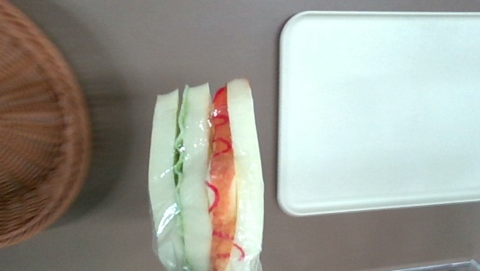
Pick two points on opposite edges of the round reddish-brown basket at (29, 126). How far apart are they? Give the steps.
Actual size: about 23.1 cm
Opposite edges: (30, 21), (30, 237)
Size in the image = 237 - 21 = 216 px
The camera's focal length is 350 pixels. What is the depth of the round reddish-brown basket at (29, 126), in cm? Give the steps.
Depth = focal length * actual size / size in the image = 350 * 23.1 / 216 = 37.4 cm
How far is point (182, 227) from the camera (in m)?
0.125
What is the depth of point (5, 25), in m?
0.317
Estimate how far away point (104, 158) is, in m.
0.428
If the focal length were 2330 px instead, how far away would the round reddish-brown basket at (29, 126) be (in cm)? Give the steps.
Depth = focal length * actual size / size in the image = 2330 * 23.1 / 216 = 249.2 cm
